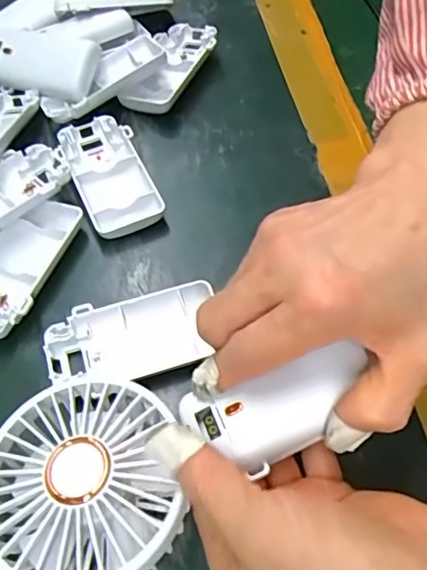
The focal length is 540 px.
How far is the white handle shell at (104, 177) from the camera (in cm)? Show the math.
Opposite edges: (88, 122), (136, 231)
Real size ≈ 7.8 cm
Size in the image = √((136 − 88)² + (231 − 122)²) = 119 px
Depth = focal length × real size ÷ size in the image = 540 × 7.8 ÷ 119 = 35.4 cm
